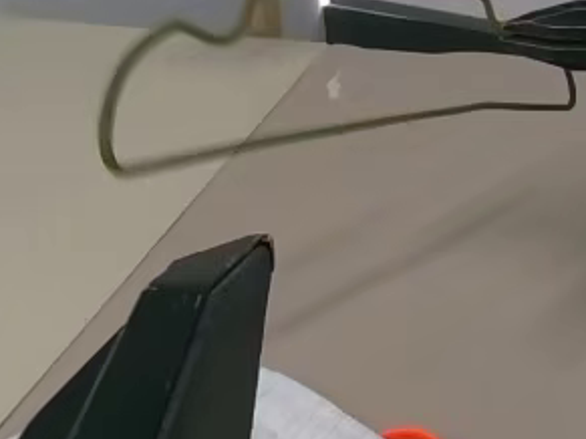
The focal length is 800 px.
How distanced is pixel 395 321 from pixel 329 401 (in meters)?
0.07

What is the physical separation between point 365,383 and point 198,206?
0.696 feet

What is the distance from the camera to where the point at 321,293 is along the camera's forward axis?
1.539ft

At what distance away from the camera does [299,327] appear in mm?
446

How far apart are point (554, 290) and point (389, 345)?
107 mm

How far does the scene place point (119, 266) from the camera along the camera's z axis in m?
0.51

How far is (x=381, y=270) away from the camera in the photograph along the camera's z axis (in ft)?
1.58

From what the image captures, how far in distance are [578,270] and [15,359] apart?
12.66 inches

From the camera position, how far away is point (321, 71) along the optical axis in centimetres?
76.1

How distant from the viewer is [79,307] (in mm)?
481

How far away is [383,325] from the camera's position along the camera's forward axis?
1.444 ft

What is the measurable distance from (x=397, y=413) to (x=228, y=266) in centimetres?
31.5

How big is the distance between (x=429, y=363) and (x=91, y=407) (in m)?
0.36

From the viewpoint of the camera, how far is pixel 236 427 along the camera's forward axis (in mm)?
85

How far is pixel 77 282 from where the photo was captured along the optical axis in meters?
0.50

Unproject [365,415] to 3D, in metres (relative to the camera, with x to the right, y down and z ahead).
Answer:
(0.035, 0.095, 0.384)

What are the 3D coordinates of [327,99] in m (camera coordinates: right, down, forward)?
(0.031, -0.105, 0.707)

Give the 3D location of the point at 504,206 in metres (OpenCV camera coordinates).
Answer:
(0.143, -0.009, 0.530)
